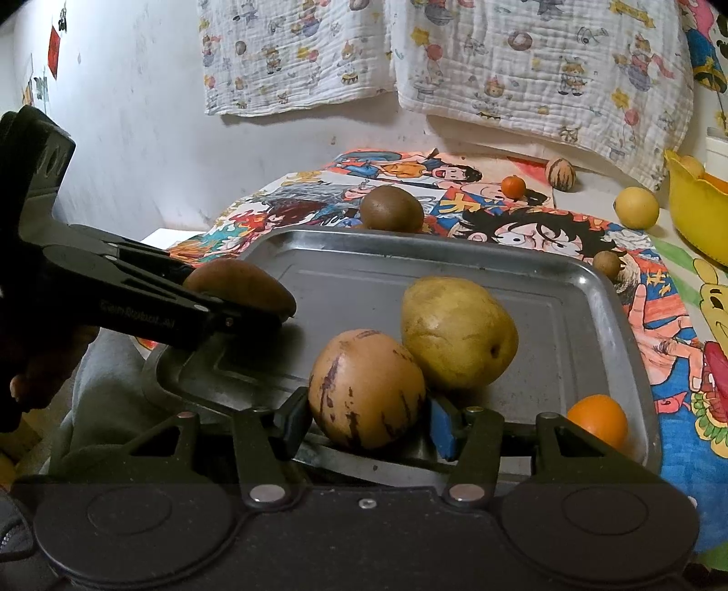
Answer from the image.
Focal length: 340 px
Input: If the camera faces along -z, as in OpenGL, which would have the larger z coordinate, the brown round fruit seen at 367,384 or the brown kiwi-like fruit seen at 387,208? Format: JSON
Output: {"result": "the brown round fruit"}
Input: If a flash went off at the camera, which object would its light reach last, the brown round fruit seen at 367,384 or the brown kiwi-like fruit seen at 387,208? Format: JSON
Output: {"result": "the brown kiwi-like fruit"}
